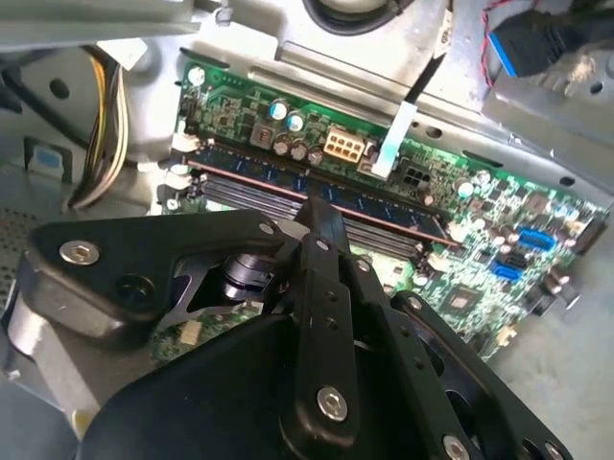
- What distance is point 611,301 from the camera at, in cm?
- around 20.1 cm
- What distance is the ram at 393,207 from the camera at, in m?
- around 0.199 m
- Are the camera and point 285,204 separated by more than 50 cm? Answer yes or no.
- no
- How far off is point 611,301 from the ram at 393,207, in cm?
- around 12.8 cm
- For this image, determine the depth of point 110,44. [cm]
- around 15.4 cm
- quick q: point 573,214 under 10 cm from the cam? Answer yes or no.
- no
